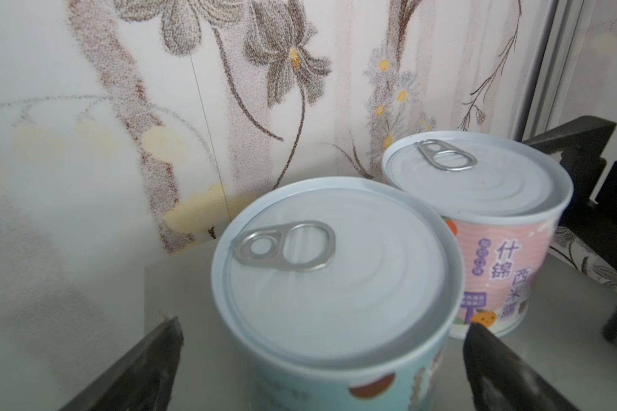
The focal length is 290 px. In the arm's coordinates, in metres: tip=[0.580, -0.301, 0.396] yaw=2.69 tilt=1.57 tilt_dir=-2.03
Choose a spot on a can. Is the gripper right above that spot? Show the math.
Can: pixel (338, 274)
Going straight down, the gripper lands at: (318, 334)
Error right in the picture: about 0.007 m
Error up in the picture: about -0.001 m
Picture right, in the arm's axes = (cos(yaw), sin(yaw)) = (cos(2.69), sin(2.69)) = (-0.900, 0.436)
Picture up, in the arm's axes = (-sin(yaw), cos(yaw)) = (-0.436, -0.900)
Move = error right * picture right + error up * picture up = 0.007 * (-0.900, 0.436) + (-0.001) * (-0.436, -0.900) = (-0.006, 0.004) m
New position = tip + move = (0.580, -0.301) + (-0.006, 0.004) = (0.574, -0.297) m
Distance to move = sqrt((-0.006)^2 + 0.004^2) = 0.007 m
Lined up (within 0.02 m)? 0.007 < 0.02, so yes
